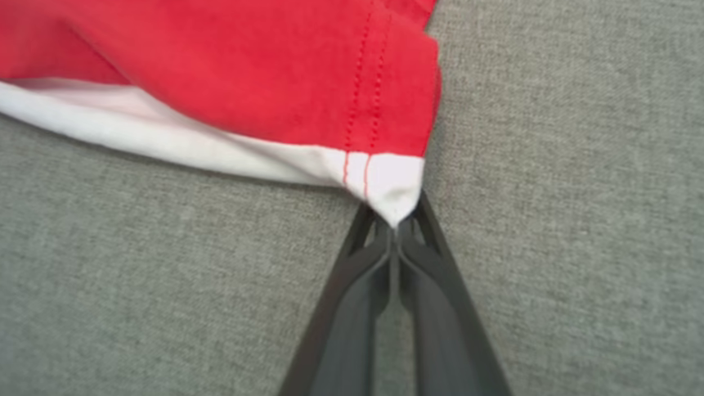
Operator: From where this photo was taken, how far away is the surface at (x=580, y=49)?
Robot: about 10.3 centimeters
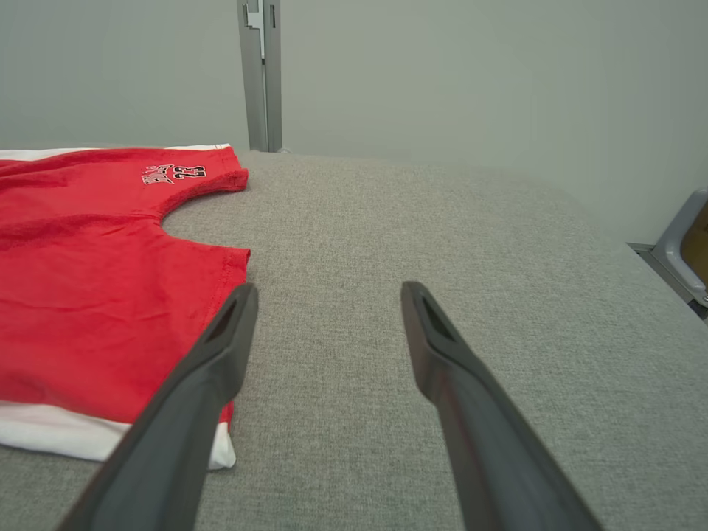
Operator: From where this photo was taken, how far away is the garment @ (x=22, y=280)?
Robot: about 20.9 centimeters
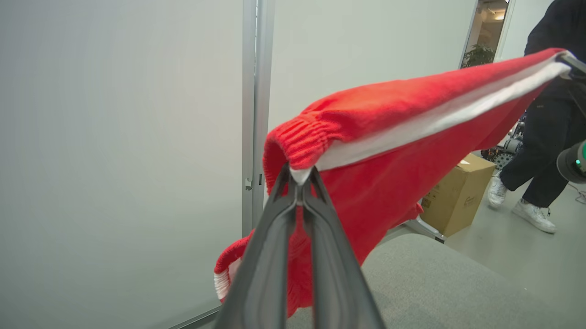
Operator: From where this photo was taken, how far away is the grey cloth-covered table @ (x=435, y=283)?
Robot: about 47.9 centimeters
